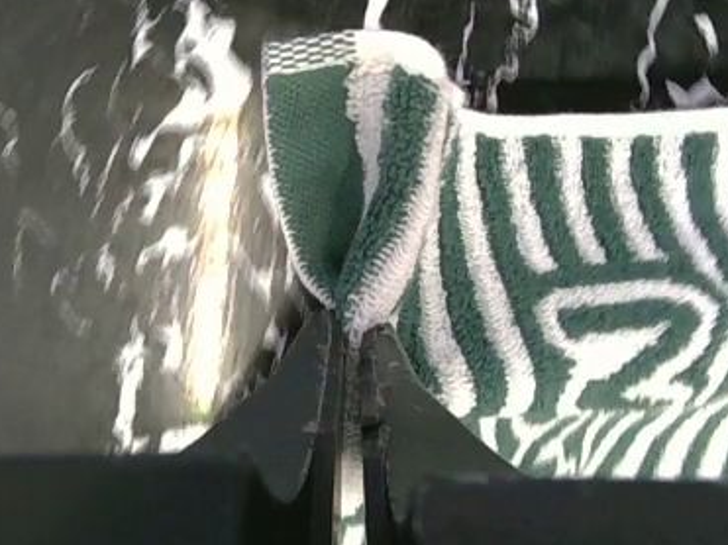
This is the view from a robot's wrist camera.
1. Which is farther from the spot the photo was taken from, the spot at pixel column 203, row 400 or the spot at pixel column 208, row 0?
The spot at pixel column 203, row 400.
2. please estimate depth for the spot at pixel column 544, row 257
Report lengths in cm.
19.0 cm.
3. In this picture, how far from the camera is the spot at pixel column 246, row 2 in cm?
24.6 cm.
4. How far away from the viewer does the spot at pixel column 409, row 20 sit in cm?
24.7 cm.
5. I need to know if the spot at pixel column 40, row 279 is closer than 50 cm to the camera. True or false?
True.
